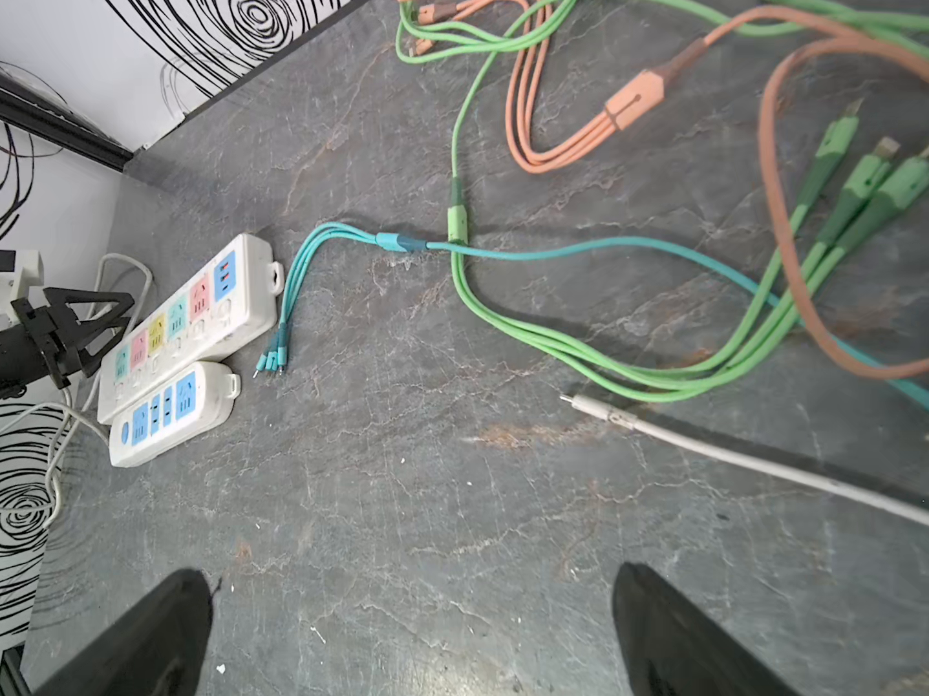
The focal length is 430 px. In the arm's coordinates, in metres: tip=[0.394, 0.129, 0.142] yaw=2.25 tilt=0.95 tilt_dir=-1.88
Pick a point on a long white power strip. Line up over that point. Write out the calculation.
Long white power strip: at (223, 308)
Spot straight below the gripper: (582, 527)
Offset right in the image: about -0.266 m
Offset up in the image: about 0.147 m
Image right, in the arm's axes = (cos(yaw), sin(yaw)) = (cos(2.25), sin(2.25)) = (-0.628, 0.778)
Image up, in the arm's axes = (-sin(yaw), cos(yaw)) = (-0.778, -0.628)
Move = offset right * image right + offset up * image up = -0.266 * (-0.628, 0.778) + 0.147 * (-0.778, -0.628) = (0.053, -0.299) m
Target = tip + move = (0.394, 0.129) + (0.053, -0.299) = (0.447, -0.170) m
Length of the move = sqrt(0.053^2 + (-0.299)^2) = 0.304 m
Lined up before the move (within 0.02 m)? 0.304 >= 0.02, so no
